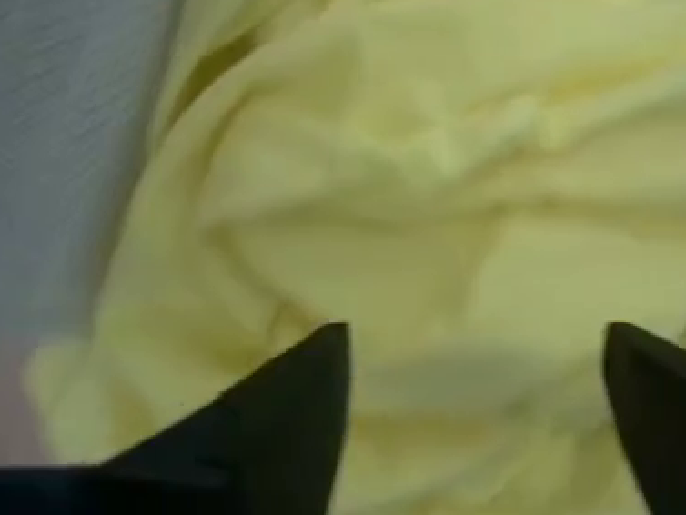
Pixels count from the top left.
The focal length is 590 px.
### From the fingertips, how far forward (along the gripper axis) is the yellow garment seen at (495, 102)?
around 2.6 inches

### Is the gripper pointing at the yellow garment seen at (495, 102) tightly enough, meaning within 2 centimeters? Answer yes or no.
no

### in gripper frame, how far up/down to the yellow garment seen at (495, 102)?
up 1.4 inches

